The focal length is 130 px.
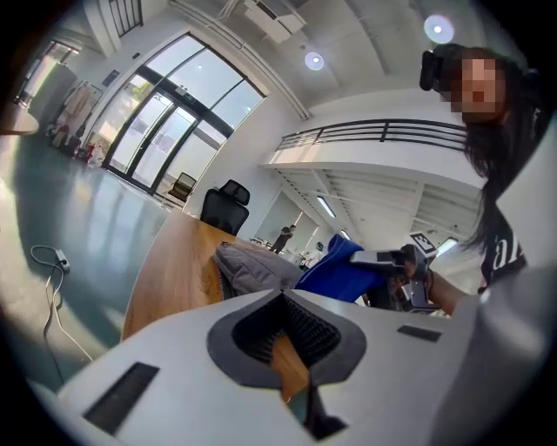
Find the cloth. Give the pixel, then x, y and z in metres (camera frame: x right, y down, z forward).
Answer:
(335, 266), at (0.100, 0.079, 0.227)

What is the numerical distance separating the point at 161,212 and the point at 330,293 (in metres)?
3.417

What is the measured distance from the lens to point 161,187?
8.953 feet

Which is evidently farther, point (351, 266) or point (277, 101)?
point (277, 101)

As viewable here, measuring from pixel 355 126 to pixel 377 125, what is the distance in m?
0.467

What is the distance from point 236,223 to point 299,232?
4.123 metres

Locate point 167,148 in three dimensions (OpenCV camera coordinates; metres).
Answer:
(-2.986, -1.997, 2.542)

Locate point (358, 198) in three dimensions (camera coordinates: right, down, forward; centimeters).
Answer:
(189.9, -64.7, 295.7)

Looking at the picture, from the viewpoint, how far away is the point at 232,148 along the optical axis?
3272 mm

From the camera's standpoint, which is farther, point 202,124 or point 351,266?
point 202,124

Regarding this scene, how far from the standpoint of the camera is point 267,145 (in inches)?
147.72

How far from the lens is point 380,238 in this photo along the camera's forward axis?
12.892ft

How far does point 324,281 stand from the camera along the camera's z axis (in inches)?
8.46

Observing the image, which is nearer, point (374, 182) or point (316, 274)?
point (316, 274)

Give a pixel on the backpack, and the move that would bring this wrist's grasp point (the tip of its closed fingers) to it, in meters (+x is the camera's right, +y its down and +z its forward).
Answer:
[253, 260], offset (-0.091, 0.058, 0.278)

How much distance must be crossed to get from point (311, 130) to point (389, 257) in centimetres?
395.3

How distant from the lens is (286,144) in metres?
3.625

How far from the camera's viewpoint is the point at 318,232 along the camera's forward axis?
18.559ft

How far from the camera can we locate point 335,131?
2426 millimetres
